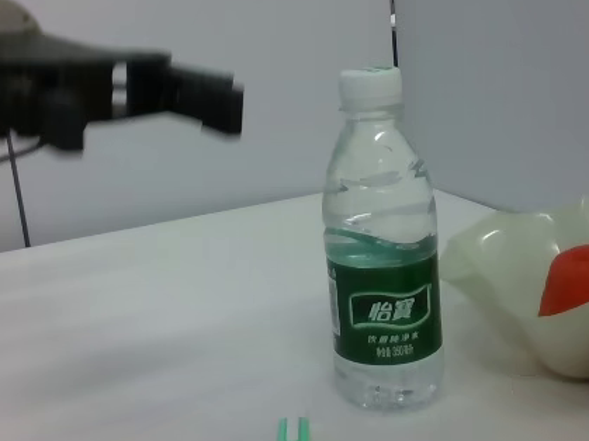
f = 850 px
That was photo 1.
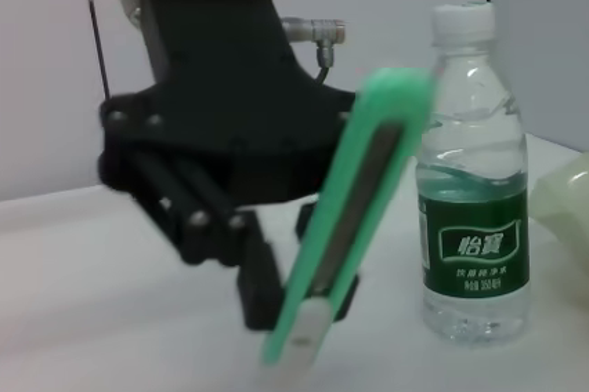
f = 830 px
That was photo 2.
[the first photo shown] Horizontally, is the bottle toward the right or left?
right
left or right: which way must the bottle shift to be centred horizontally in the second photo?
left
